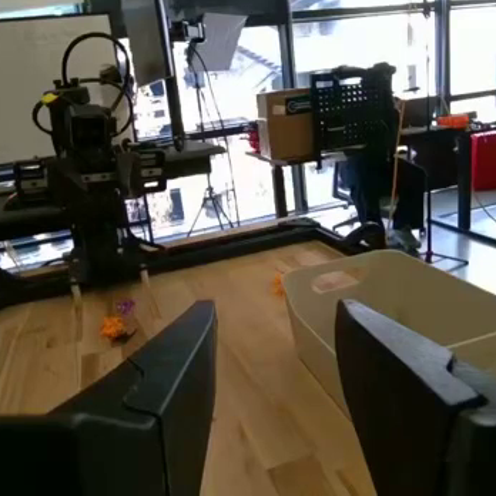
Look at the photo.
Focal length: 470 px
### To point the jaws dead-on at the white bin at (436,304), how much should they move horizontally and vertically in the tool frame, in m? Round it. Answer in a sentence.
To line the gripper up with the white bin at (436,304) in its own frame, it should move 0.18 metres right and 0.15 metres down.

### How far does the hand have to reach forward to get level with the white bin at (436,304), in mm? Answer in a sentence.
The approach depth from the fingertips to the white bin at (436,304) is about 293 millimetres.

